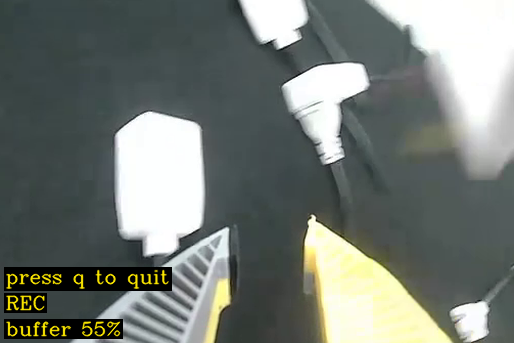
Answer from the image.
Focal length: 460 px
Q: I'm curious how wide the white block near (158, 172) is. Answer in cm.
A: 3.6 cm.
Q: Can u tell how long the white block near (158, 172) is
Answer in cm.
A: 5.7 cm.
